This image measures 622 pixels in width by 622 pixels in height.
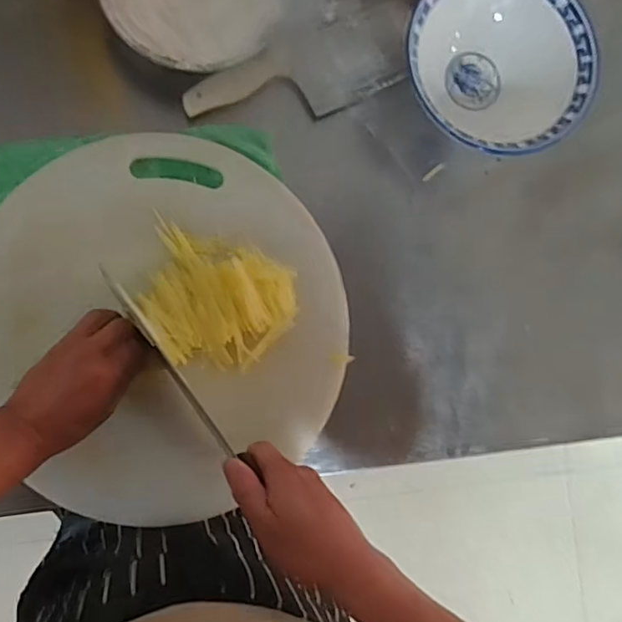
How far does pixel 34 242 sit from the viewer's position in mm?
505

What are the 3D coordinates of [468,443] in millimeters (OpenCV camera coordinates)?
(164, 141, 622)

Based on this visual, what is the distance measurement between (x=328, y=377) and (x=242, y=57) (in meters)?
0.328

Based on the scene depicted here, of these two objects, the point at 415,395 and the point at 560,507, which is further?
the point at 560,507

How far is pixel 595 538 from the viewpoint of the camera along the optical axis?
1675 mm

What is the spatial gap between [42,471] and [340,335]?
31.3 centimetres

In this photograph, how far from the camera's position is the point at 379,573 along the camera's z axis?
0.411 m

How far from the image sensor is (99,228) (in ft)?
1.745

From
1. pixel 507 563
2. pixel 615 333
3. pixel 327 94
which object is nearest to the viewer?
pixel 327 94

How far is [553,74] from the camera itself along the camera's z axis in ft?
2.030

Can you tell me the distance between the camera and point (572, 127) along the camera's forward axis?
0.592m

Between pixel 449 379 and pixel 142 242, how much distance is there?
353 millimetres

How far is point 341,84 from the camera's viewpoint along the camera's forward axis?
61.0cm

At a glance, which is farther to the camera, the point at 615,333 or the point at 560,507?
the point at 560,507

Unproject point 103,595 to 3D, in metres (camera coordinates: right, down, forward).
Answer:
(-0.164, 0.224, 0.423)

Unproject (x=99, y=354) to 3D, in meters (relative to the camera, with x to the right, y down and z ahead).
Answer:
(-0.172, 0.035, 0.436)

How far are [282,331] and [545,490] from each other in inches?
53.79

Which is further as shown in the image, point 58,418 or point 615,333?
point 615,333

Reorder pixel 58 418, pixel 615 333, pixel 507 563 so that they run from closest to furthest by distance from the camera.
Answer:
1. pixel 58 418
2. pixel 615 333
3. pixel 507 563

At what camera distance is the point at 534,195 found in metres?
0.652

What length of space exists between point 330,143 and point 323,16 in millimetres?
137

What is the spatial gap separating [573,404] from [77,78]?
62.8 cm

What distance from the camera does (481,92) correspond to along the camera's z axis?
63.8 centimetres
